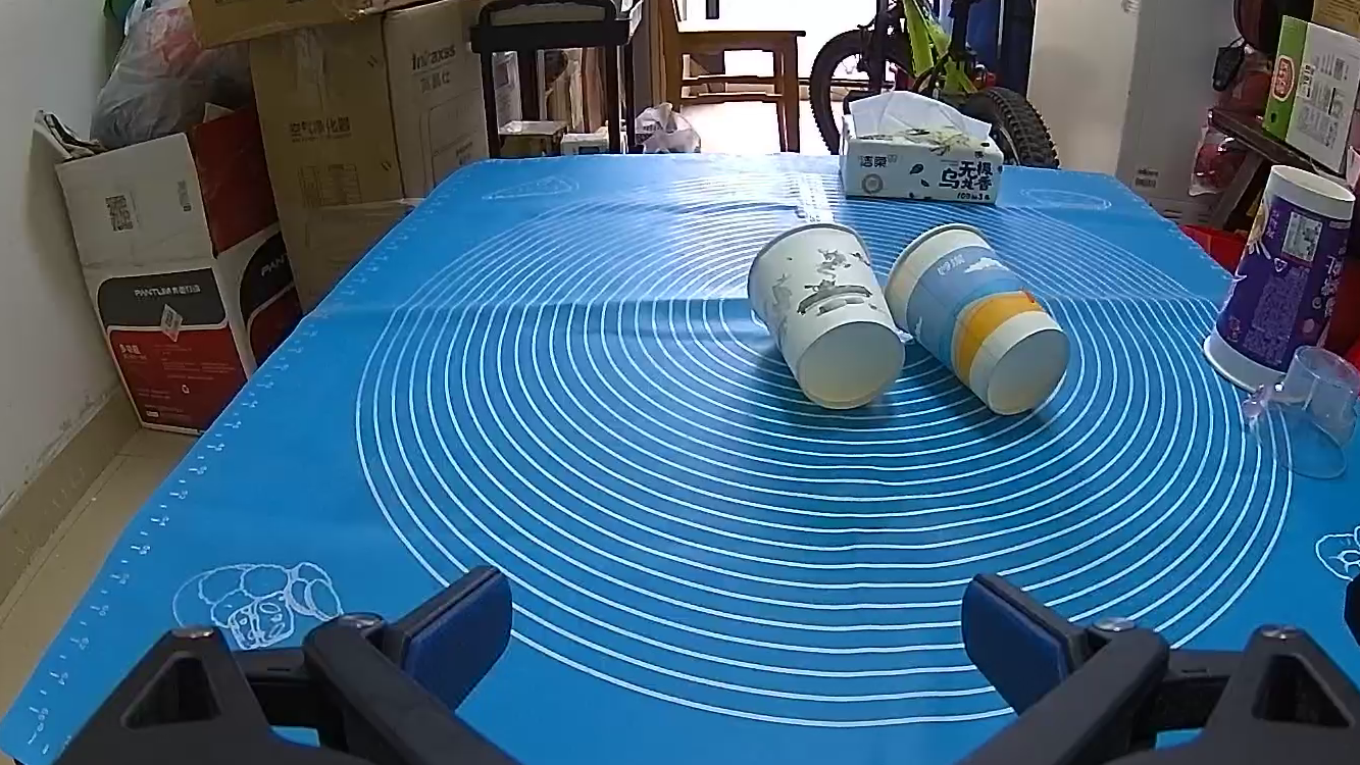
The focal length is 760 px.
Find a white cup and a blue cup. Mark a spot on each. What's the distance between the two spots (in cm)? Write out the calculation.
White cup: pixel (823, 328), depth ≈ 33.4 cm
Blue cup: pixel (981, 323), depth ≈ 34.1 cm
Difference across the image ≈ 7.5 cm
Depth difference = 34.1 - 33.4 = 0.7 cm
Distance = √(difference across the image² + depth difference²) = √(7.5² + 0.7²) = 7.5 cm
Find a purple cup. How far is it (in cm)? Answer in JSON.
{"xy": [1282, 277], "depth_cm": 34.3}
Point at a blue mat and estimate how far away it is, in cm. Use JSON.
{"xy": [558, 466], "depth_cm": 32.4}
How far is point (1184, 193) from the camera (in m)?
1.387
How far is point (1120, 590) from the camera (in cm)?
26.0
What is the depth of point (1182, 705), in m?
0.084
